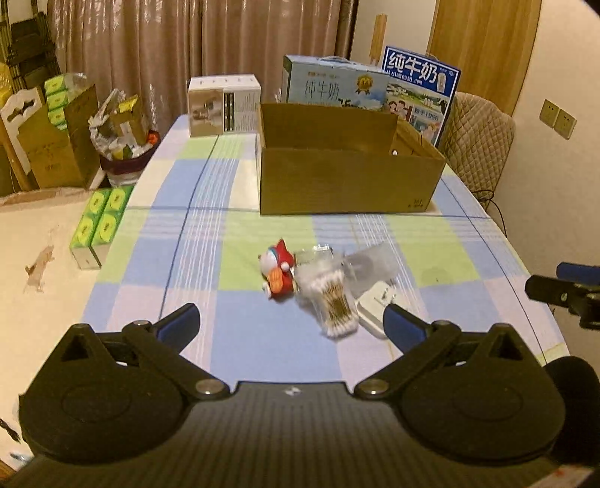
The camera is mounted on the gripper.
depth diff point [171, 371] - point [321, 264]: -27 cm
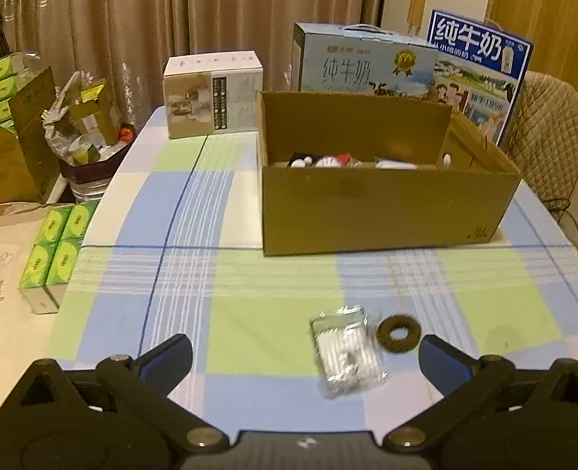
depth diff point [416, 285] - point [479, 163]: -6 cm
